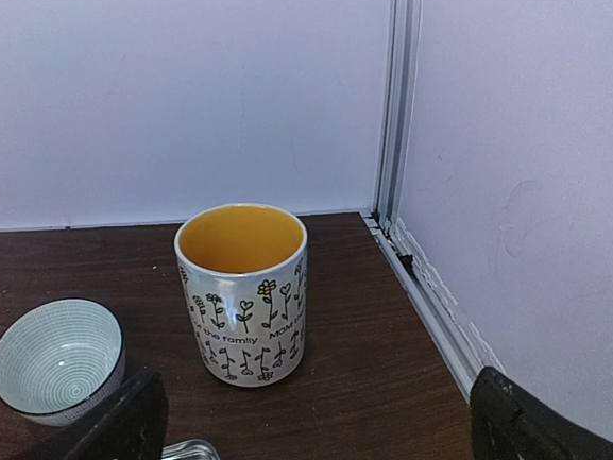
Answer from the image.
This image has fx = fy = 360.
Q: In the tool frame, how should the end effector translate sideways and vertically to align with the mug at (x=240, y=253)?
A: 57 mm to the left, 59 mm down
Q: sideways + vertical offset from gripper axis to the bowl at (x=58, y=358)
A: 209 mm to the left, 121 mm down
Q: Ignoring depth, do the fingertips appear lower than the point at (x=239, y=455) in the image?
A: no
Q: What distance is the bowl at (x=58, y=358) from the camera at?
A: 226 mm
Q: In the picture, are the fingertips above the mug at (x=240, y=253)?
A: no
